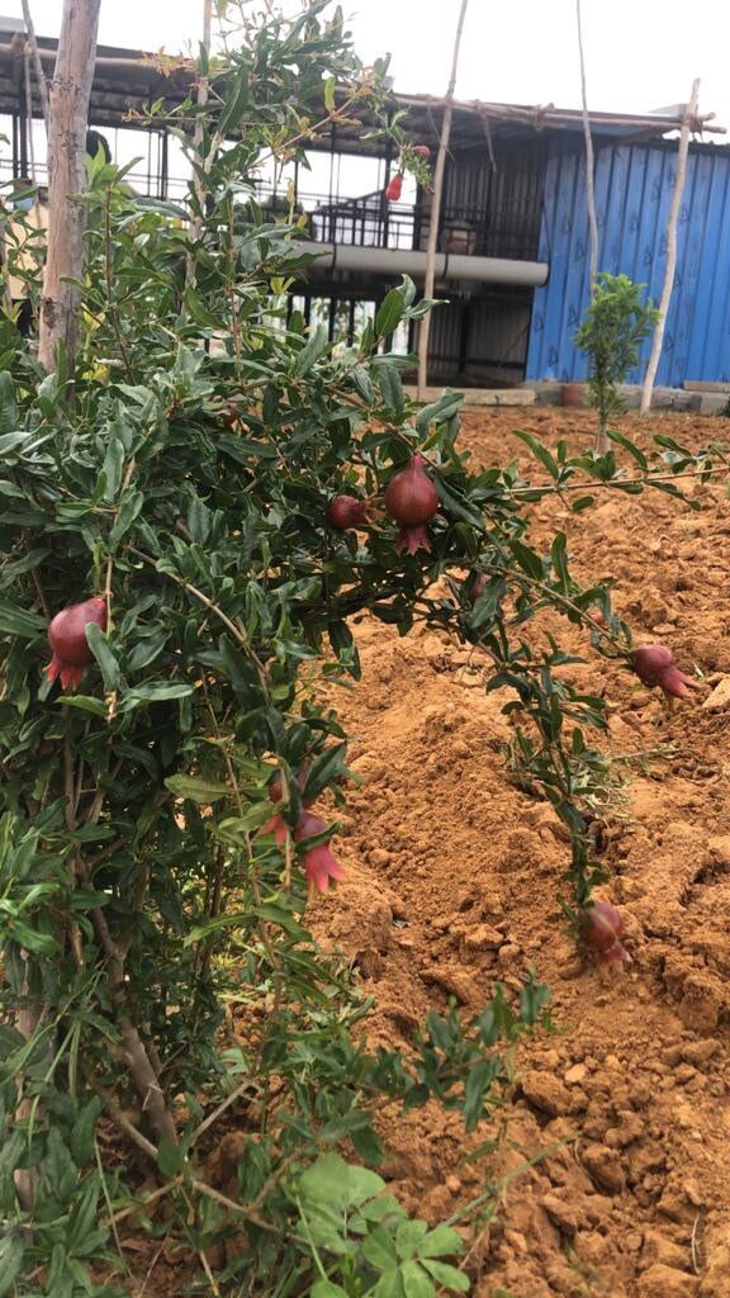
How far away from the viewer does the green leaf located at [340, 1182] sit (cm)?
about 112.1 centimeters
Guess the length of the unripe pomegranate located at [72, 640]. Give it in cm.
about 5.9 centimeters
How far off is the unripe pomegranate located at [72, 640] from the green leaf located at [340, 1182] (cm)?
about 41.9 centimeters
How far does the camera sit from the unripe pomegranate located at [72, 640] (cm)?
about 106.9 centimeters
